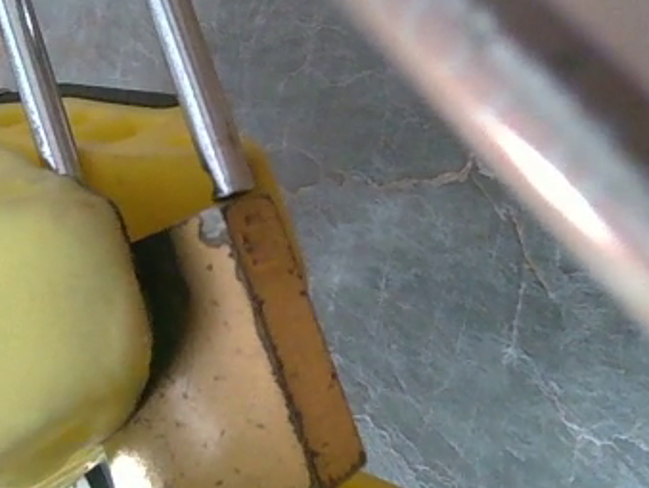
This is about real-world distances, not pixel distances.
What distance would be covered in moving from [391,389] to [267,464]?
0.17 m

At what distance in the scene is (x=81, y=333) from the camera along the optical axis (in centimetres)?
5.9

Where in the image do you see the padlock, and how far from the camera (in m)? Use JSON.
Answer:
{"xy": [238, 360], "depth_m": 0.065}

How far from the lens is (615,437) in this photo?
18.1cm

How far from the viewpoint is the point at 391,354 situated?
238 mm

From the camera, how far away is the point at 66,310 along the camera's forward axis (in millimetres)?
59

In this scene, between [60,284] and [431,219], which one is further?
[431,219]

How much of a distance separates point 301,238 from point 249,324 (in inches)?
8.19

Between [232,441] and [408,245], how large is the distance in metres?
0.17

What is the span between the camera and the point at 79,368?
60mm

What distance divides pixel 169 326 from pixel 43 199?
0.02 metres

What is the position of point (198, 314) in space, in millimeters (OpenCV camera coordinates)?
(-11, 6, 65)

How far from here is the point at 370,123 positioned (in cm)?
24.6

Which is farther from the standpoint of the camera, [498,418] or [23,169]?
[498,418]

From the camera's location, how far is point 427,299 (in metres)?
0.23

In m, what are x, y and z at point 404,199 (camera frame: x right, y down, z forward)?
(0.025, -0.014, 0.233)

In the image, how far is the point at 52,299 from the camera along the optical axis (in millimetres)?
59

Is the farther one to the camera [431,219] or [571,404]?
[431,219]
